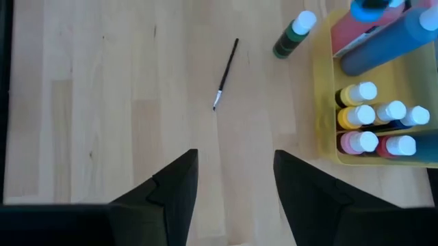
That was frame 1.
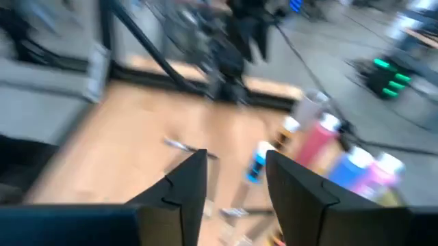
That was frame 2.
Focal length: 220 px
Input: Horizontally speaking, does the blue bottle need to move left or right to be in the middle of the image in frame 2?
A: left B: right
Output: A
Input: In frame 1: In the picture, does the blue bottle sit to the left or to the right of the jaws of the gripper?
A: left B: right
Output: B
